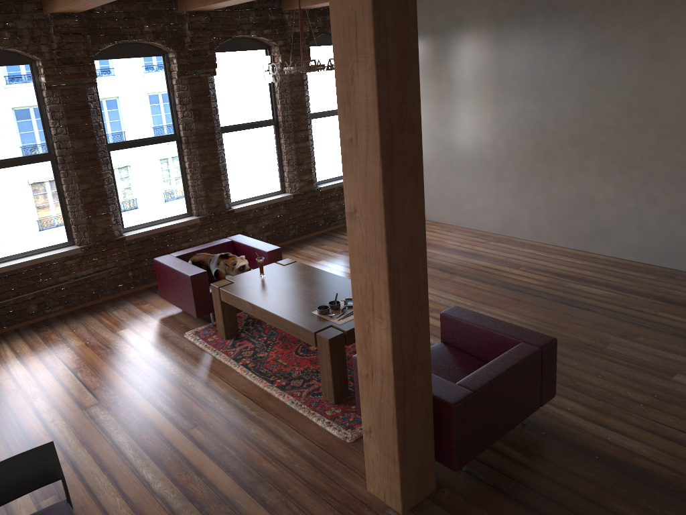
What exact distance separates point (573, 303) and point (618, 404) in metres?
1.76

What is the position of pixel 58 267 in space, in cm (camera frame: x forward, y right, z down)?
(649, -311, 41)

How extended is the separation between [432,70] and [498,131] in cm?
135

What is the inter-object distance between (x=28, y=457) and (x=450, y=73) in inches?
275

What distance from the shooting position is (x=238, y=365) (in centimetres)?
510

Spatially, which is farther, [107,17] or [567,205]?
[567,205]

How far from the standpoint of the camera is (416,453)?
331 cm

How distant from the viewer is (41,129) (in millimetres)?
6338

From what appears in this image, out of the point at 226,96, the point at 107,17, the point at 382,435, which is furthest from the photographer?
the point at 226,96

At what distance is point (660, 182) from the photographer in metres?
6.36

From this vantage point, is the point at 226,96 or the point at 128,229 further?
the point at 226,96

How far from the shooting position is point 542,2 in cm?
688

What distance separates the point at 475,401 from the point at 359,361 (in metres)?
0.74

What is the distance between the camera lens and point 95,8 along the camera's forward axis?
6.27 metres

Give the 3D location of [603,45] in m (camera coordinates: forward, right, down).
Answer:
(6.47, 2.84, -2.01)

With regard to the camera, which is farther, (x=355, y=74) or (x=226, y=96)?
(x=226, y=96)

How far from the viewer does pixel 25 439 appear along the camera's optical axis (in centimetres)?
432

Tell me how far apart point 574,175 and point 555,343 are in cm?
372

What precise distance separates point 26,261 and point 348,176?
475cm

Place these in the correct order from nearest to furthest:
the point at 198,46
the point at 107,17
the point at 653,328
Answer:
the point at 653,328 → the point at 107,17 → the point at 198,46

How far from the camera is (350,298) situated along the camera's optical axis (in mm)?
4967

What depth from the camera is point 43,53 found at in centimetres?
602

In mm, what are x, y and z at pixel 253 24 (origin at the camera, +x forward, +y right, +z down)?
(7514, -1132, -2600)
